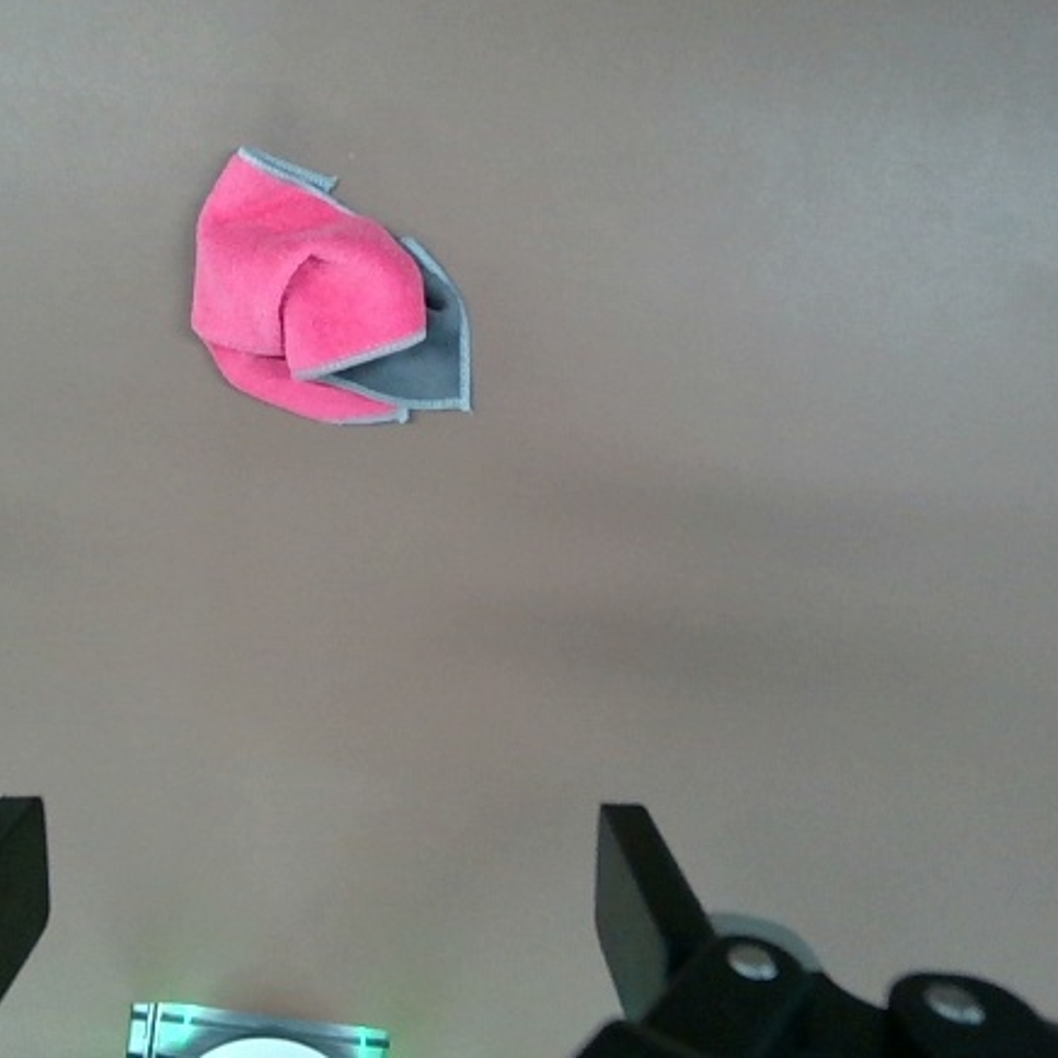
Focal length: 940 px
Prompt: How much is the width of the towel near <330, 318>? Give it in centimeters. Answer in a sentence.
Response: It measures about 17.2cm.

